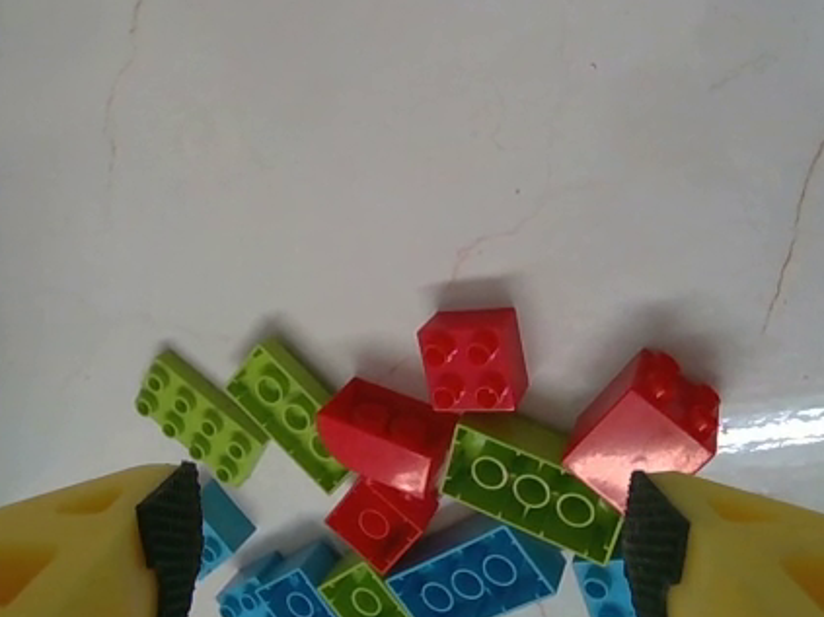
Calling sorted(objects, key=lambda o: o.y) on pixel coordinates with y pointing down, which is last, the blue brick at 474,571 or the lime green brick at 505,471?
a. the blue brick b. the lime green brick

a.

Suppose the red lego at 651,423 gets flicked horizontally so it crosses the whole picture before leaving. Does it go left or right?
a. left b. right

a.

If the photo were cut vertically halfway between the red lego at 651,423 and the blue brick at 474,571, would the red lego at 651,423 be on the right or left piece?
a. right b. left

a.

